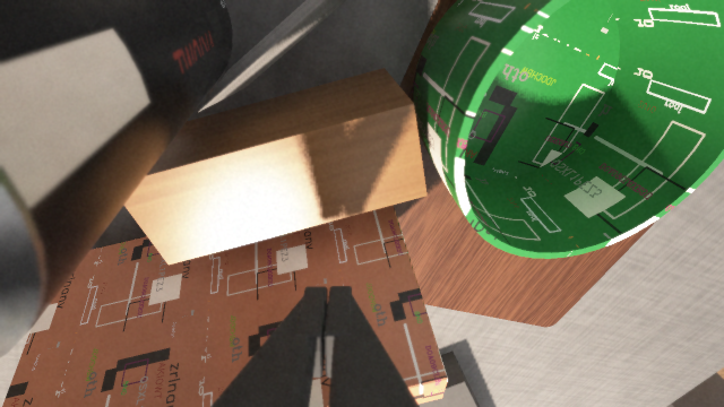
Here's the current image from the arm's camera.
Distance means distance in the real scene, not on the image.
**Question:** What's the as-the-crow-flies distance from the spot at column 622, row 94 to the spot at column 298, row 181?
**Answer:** 15.3 centimeters.

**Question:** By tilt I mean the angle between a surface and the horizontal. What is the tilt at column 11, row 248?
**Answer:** 45°.

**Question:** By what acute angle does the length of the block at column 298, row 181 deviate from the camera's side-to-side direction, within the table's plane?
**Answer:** 13°.

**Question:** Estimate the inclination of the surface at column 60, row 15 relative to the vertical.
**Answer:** 0°.

